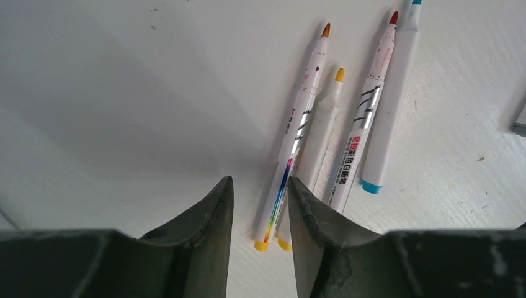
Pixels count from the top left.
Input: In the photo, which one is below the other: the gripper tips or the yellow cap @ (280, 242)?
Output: the yellow cap @ (280, 242)
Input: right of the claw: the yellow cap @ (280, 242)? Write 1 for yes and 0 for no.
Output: 1
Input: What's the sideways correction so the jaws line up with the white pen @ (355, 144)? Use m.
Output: right by 0.053 m
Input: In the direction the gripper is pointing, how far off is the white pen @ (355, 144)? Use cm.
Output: 1.7 cm
